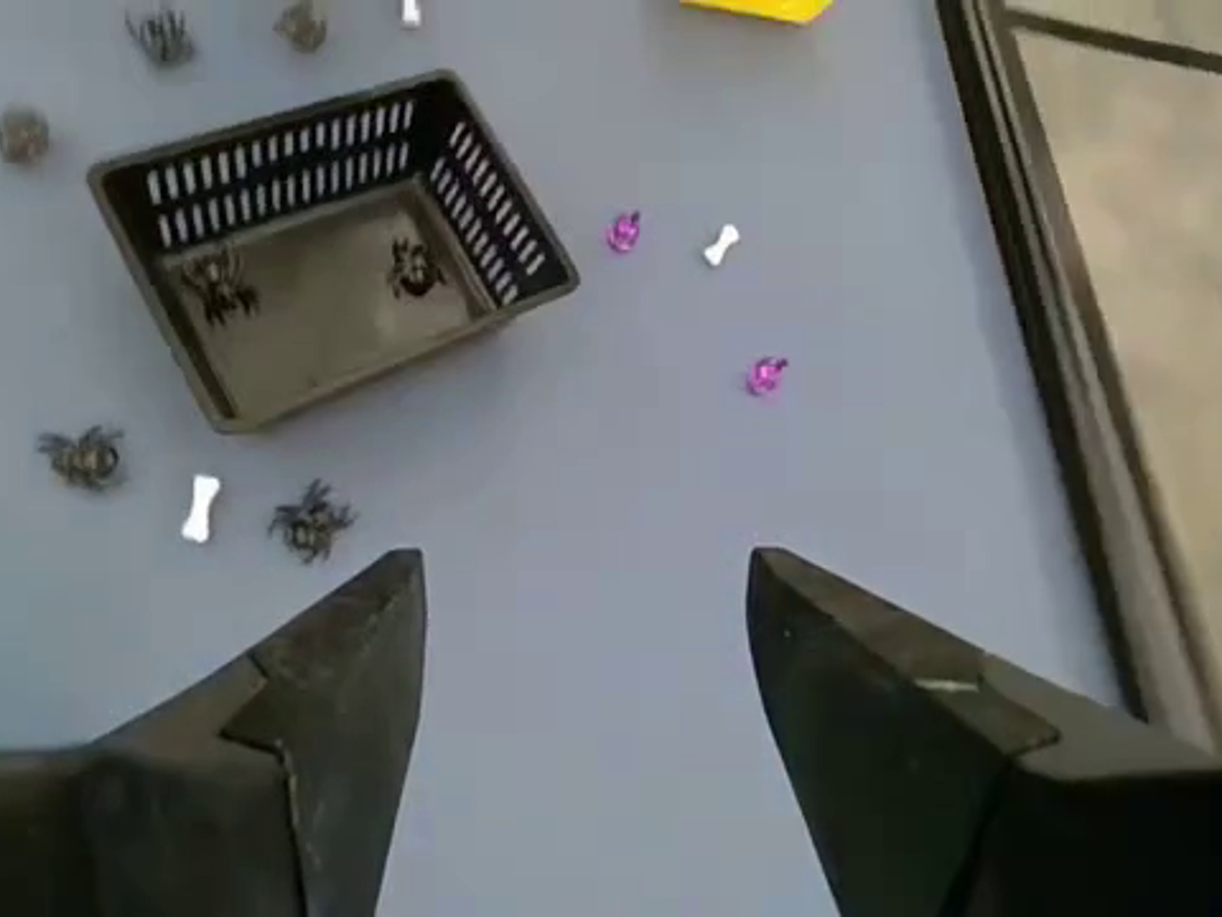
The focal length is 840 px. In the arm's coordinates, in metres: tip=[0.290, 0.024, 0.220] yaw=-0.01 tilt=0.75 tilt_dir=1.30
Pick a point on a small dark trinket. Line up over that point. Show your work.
Small dark trinket: pixel (309, 520)
Where the gripper would land: (395, 709)
Gap right in the picture ≈ -0.038 m
Gap up in the picture ≈ 0.071 m
Picture right, in the arm's axes = (cos(yaw), sin(yaw)) = (cos(-0.01), sin(-0.01)) = (1.000, -0.010)
Picture up, in the arm's axes = (-sin(yaw), cos(yaw)) = (0.010, 1.000)
Move = gap right · picture right + gap up · picture up = -0.038 · (1.000, -0.010) + 0.071 · (0.010, 1.000) = (-0.037, 0.071) m
New position = tip + move = (0.290, 0.024) + (-0.037, 0.071) = (0.253, 0.095) m
Distance to move = √((-0.037)² + 0.071²) = 0.080 m
Lined up before moving (within 0.02 m)? 0.080 ≥ 0.02, so no
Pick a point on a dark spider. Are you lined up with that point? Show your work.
Dark spider: pixel (411, 276)
Where the gripper would land: (395, 709)
Gap right in the picture ≈ -0.004 m
Gap up in the picture ≈ 0.184 m
Picture right, in the arm's axes = (cos(yaw), sin(yaw)) = (cos(-0.01), sin(-0.01)) = (1.000, -0.010)
Picture up, in the arm's axes = (-sin(yaw), cos(yaw)) = (0.010, 1.000)
Move = gap right · picture right + gap up · picture up = -0.004 · (1.000, -0.010) + 0.184 · (0.010, 1.000) = (-0.002, 0.184) m
New position = tip + move = (0.290, 0.024) + (-0.002, 0.184) = (0.288, 0.208) m
Distance to move = √((-0.002)² + 0.184²) = 0.184 m
Lined up (within 0.02 m)? 0.184 ≥ 0.02, so no
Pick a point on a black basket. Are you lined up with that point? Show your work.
Black basket: pixel (372, 164)
Where the gripper would land: (395, 709)
Gap right in the picture ≈ -0.024 m
Gap up in the picture ≈ 0.226 m
Picture right, in the arm's axes = (cos(yaw), sin(yaw)) = (cos(-0.01), sin(-0.01)) = (1.000, -0.010)
Picture up, in the arm's axes = (-sin(yaw), cos(yaw)) = (0.010, 1.000)
Move = gap right · picture right + gap up · picture up = -0.024 · (1.000, -0.010) + 0.226 · (0.010, 1.000) = (-0.022, 0.226) m
New position = tip + move = (0.290, 0.024) + (-0.022, 0.226) = (0.268, 0.250) m
Distance to move = √((-0.022)² + 0.226²) = 0.227 m
Lined up (within 0.02 m)? 0.227 ≥ 0.02, so no
